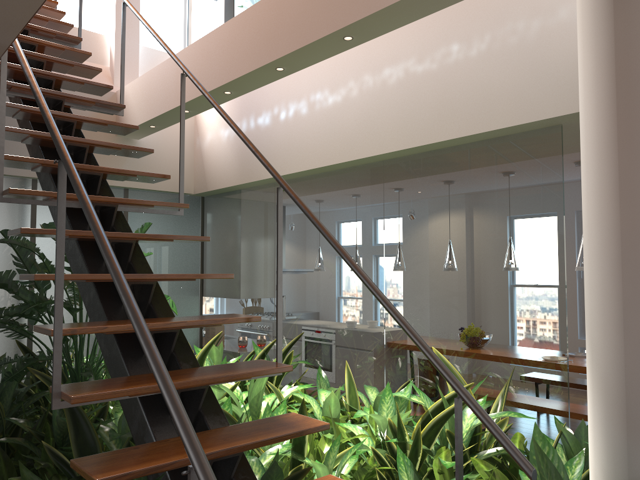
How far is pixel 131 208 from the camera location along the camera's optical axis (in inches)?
101

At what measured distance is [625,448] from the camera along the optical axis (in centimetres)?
161

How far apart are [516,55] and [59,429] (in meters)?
2.89

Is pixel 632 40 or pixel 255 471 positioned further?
pixel 255 471

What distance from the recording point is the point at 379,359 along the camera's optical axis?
3.64 metres

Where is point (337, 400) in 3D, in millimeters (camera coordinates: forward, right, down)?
(2907, 90, 841)

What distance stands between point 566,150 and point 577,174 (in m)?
2.53

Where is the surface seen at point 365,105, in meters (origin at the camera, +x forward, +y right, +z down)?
(3.62, 0.30, -0.88)

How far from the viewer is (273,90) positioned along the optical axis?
4.39 metres

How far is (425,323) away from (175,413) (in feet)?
8.32

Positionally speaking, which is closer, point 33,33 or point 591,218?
point 591,218

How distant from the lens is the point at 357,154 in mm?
3657

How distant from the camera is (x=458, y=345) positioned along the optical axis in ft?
10.5

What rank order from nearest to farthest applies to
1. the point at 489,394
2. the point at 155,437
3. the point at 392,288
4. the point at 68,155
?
the point at 68,155 → the point at 155,437 → the point at 489,394 → the point at 392,288

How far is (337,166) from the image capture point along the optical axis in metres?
3.91

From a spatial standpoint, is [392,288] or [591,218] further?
[392,288]

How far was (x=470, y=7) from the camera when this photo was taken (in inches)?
120

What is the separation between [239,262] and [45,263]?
5.82 ft

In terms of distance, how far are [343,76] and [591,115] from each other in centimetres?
228

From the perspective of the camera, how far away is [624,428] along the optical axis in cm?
162

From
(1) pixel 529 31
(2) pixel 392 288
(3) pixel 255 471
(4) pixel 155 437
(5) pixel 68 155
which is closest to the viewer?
(5) pixel 68 155

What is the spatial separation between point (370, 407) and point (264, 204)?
2280mm

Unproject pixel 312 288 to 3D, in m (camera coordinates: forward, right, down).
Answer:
(4.17, -0.06, 0.36)
